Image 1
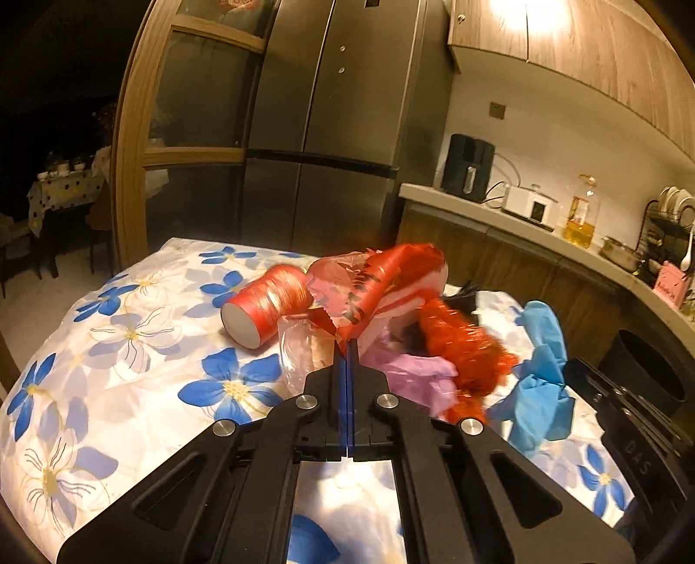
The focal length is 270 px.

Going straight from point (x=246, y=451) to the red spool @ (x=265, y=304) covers 17.9 centimetres.
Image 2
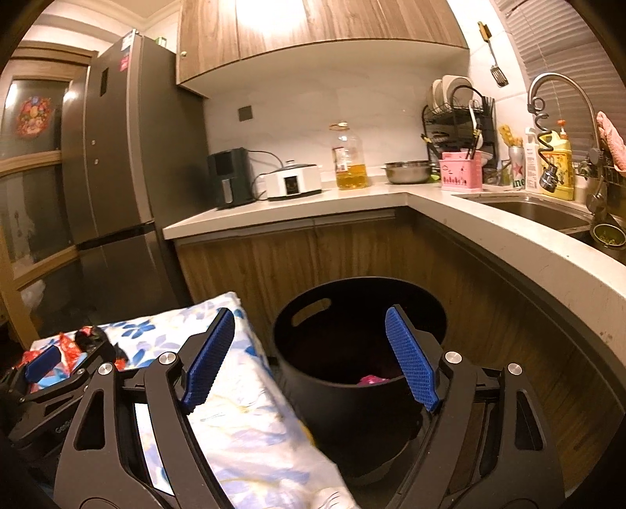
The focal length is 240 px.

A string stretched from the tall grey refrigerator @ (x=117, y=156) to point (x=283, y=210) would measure 74.2 centimetres.
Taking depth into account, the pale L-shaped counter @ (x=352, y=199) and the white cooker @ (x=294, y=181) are 34.2 centimetres apart.
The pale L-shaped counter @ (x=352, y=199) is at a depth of 78.9 centimetres.
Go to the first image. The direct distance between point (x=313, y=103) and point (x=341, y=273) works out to 97.0 centimetres.
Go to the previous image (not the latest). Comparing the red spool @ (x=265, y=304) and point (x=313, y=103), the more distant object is point (x=313, y=103).
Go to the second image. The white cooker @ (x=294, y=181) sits 102.1 centimetres from the camera.
